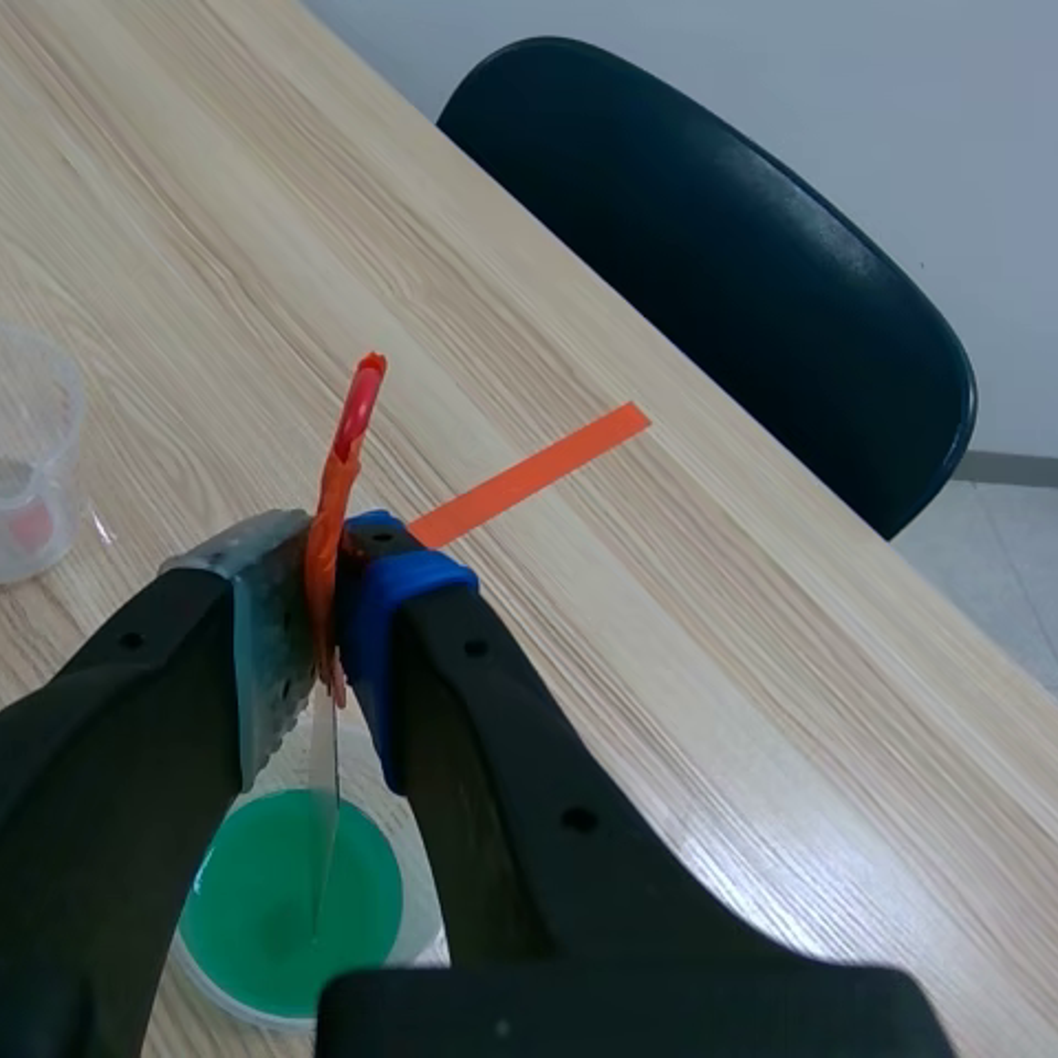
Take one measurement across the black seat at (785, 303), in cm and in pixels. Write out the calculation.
True span ≈ 40.9 cm
Endpoints: (508, 48), (957, 462)
Span in pixels = sqrt((957 - 508)^2 + (462 - 48)^2) = 611 px
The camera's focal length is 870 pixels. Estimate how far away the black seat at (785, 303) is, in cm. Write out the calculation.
Depth = focal length * true span / span in pixels = 870 * 40.9 / 611 = 58.2 cm
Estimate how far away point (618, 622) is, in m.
0.438
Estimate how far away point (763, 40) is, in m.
0.888
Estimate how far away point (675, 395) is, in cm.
53.1
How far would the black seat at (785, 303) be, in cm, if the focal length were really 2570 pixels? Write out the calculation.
Depth = focal length * true span / span in pixels = 2570 * 40.9 / 611 = 172.0 cm
